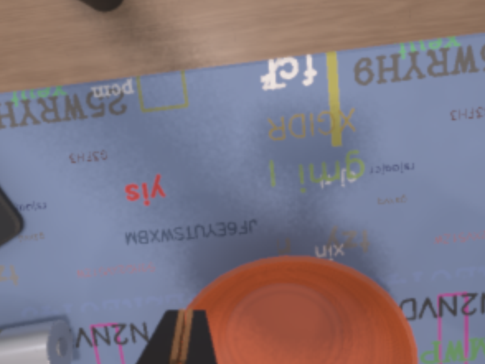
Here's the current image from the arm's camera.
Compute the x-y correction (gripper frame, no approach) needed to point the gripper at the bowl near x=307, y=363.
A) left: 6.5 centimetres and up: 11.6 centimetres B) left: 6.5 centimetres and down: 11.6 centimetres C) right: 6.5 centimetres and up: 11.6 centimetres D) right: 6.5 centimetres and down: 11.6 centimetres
D) right: 6.5 centimetres and down: 11.6 centimetres

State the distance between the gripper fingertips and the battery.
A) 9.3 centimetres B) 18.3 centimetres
B) 18.3 centimetres

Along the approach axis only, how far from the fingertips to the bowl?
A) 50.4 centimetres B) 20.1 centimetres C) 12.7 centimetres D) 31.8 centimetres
C) 12.7 centimetres

